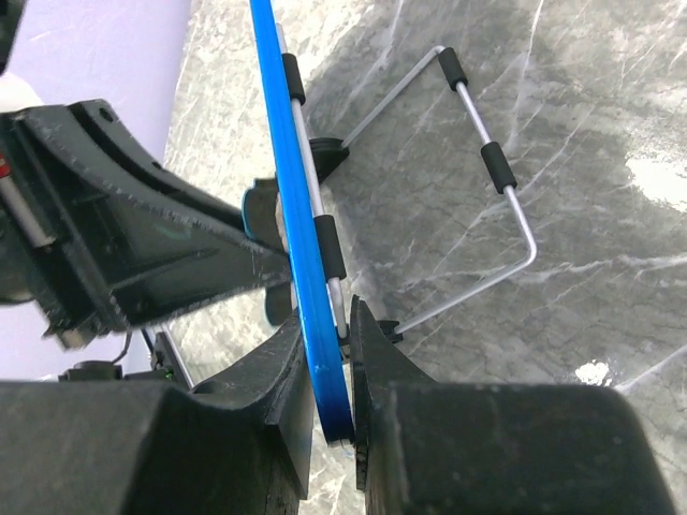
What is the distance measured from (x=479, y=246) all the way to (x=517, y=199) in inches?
1.31

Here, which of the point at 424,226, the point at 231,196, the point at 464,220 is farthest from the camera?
the point at 231,196

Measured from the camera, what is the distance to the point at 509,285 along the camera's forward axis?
223 millimetres

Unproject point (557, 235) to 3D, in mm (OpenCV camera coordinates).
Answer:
(100, -10, 204)

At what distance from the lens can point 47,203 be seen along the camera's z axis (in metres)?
0.167

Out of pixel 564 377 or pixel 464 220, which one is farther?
pixel 464 220

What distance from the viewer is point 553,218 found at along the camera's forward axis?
0.206 meters

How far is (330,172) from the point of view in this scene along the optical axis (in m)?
0.343

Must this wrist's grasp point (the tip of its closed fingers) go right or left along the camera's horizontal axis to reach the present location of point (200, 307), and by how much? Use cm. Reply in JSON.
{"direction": "left", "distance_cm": 6.7}

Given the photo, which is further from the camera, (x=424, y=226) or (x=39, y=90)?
(x=39, y=90)

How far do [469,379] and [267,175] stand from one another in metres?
0.283

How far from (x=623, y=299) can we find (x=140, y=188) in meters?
0.215

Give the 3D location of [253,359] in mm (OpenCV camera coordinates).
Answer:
(-21, 22, 90)

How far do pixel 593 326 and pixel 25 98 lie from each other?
0.269m

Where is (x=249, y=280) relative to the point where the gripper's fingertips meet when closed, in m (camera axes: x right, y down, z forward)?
(-0.042, -0.007, 0.045)

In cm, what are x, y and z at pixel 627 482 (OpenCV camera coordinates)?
(1.9, 1.6, 2.9)

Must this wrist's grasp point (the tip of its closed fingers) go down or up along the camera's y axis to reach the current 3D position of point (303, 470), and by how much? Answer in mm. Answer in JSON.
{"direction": "down", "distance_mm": 33}

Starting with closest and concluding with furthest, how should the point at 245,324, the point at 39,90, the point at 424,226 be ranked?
the point at 424,226 → the point at 245,324 → the point at 39,90

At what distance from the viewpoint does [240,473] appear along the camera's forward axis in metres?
0.057

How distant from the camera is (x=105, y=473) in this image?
0.029 meters

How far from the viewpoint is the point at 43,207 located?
0.165 metres

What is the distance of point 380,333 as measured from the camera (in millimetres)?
107

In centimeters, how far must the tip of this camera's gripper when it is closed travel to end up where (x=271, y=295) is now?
6.3

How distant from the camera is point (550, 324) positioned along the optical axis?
0.206 meters

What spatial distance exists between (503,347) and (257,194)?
0.149 m

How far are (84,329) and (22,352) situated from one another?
0.760 metres

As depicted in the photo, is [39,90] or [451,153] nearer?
[451,153]
